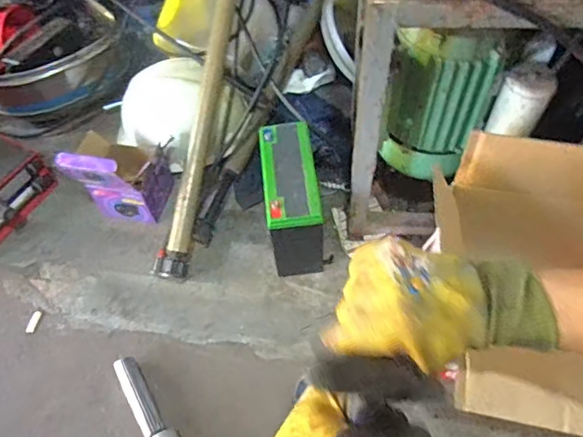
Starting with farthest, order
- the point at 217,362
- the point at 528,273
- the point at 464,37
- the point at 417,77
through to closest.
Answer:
the point at 217,362
the point at 417,77
the point at 464,37
the point at 528,273

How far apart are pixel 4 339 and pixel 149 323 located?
0.749ft

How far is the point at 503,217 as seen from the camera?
733 millimetres

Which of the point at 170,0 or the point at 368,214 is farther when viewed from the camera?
the point at 170,0

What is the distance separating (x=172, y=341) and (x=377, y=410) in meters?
0.438

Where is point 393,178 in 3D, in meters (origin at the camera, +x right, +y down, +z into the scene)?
(0.179, -0.069, 0.872)

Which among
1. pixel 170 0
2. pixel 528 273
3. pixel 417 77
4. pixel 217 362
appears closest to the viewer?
pixel 528 273

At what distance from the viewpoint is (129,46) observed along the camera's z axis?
101.6 centimetres

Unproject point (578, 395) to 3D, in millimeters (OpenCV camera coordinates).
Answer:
(293, 180, 508)

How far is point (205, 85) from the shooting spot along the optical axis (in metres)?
0.827

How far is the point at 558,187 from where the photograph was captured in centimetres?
60.7

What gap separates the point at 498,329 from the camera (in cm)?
34.9

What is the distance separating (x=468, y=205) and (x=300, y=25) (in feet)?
1.783

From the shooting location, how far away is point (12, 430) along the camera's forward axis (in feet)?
2.323

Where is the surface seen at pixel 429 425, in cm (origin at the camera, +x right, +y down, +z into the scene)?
(18.4, 27.6, 66.2)

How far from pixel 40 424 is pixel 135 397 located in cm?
14.5

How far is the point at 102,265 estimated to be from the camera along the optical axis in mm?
840

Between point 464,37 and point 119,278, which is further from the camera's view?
point 119,278

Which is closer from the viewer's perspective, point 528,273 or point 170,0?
point 528,273

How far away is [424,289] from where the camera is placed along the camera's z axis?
0.343m

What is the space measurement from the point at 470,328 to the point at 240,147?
65.1 cm

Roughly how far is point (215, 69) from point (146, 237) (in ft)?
1.011

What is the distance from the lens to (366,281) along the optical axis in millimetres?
360
